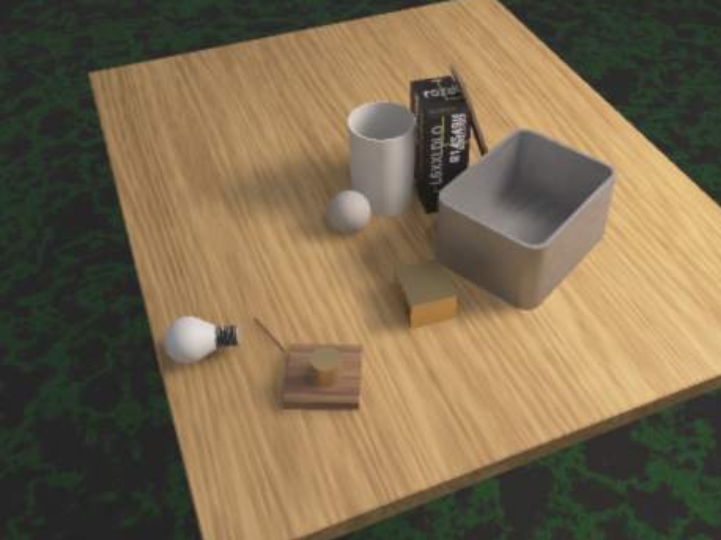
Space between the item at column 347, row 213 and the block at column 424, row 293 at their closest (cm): 10.2
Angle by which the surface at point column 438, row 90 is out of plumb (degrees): 90
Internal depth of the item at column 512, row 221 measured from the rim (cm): 9.8
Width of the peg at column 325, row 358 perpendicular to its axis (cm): 3.3
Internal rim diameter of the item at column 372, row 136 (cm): 8.4
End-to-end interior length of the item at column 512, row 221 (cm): 18.6
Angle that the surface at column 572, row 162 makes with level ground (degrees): 90
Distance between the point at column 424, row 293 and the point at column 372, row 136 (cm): 27.1
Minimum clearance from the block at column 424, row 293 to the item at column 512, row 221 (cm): 2.5
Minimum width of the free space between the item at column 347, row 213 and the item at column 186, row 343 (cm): 20.1
